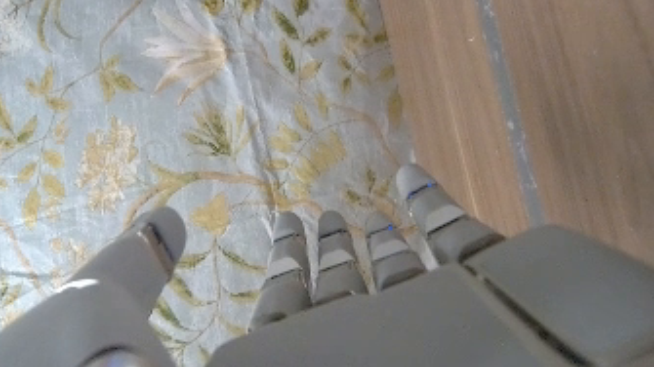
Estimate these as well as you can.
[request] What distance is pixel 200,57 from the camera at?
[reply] 19.0 in.
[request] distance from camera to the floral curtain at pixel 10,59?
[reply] 18.8 in.
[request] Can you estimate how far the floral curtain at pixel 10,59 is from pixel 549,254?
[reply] 23.5 in.
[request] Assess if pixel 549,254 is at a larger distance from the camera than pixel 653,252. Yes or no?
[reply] No.
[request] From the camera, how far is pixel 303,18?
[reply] 20.1 in.
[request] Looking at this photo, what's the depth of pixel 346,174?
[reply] 19.5 in.
